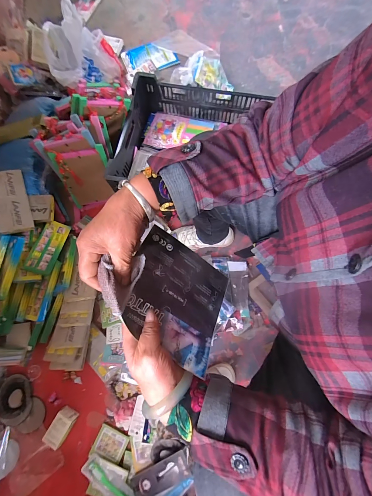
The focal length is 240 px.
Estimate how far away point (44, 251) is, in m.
0.720
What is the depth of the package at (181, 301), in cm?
34.2
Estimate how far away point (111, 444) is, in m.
0.681
